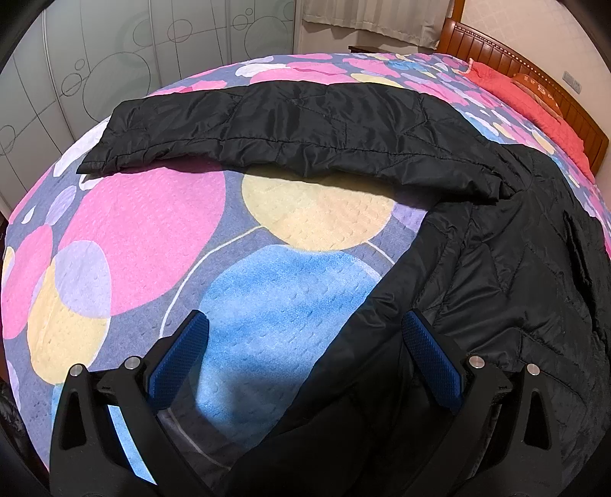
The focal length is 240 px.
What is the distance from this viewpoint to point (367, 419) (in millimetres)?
76

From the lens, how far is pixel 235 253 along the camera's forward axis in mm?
118

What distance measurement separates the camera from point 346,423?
0.242ft

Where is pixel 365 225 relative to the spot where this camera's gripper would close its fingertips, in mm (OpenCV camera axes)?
(34, -48, 3)

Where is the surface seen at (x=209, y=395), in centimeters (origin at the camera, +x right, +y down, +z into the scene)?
(-4.2, 6.4, 8.1)

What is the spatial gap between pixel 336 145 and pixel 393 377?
141mm

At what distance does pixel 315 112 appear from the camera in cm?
16.9

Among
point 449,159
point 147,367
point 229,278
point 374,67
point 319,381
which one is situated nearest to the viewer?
point 147,367

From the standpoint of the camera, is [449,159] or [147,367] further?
[449,159]

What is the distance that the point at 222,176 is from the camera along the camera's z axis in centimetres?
14.7

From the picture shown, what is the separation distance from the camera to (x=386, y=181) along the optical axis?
0.15 m

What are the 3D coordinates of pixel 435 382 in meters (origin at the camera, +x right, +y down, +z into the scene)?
(0.047, 0.050, 0.067)

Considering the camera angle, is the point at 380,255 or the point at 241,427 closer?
the point at 241,427

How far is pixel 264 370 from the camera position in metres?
0.09

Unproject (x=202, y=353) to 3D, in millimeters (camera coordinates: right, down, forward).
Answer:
(-46, 47, 90)

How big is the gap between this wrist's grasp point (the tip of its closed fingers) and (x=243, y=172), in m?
0.10

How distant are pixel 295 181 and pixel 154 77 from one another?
1912 mm

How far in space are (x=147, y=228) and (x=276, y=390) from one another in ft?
0.39

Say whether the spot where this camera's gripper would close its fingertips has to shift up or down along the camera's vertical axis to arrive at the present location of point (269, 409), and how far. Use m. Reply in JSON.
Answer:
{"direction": "down", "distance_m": 0.033}

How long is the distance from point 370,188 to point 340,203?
0.03m

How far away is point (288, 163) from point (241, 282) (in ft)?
0.26

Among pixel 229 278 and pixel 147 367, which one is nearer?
pixel 147 367

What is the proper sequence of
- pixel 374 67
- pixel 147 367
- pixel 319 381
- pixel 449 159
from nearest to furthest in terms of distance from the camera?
pixel 147 367 < pixel 319 381 < pixel 449 159 < pixel 374 67

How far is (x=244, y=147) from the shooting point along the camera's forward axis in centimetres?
14.4

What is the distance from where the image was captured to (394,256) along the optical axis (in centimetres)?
12.5

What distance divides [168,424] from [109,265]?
3.78 inches

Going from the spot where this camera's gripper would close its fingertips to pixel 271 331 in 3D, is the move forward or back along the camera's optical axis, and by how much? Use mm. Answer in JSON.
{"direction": "back", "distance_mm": 32}
